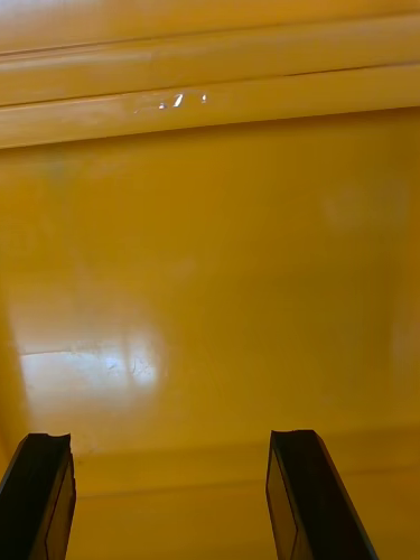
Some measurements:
**Estimate the distance between the camera and the spot at (214,320). Report lengths in millimetres.**
The camera is 276 mm from the spot at (214,320).

**How far is the spot at (56,50) from me, looking through this camera (millimetres)?**
The camera is 198 mm from the spot at (56,50).

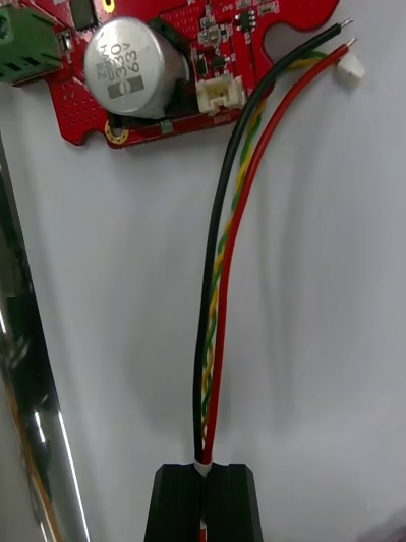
**Estimate the distance between the camera and the spot at (295,478). Report lengths in millimetres.**
The camera is 117 mm from the spot at (295,478).

**How far is the spot at (319,19) from me, looking through this camera (millimetres)?**
The camera is 76 mm from the spot at (319,19).

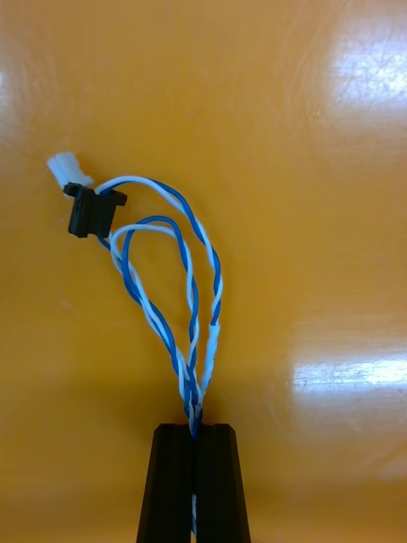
**Estimate the distance between the camera and the spot at (343,193). Report lengths in millimetres.**
The camera is 78 mm from the spot at (343,193).

**How far is the spot at (387,383) from me, looking through this camera (millimetres)?**
The camera is 100 mm from the spot at (387,383).

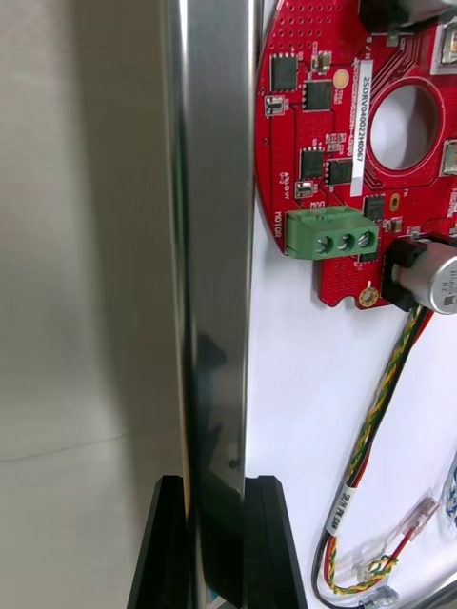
**Estimate the distance between the camera and the spot at (121,166). Report lengths in millimetres.**
The camera is 87 mm from the spot at (121,166).

**How far is the spot at (129,522) from me, looking through this camera (millimetres)?**
The camera is 129 mm from the spot at (129,522).

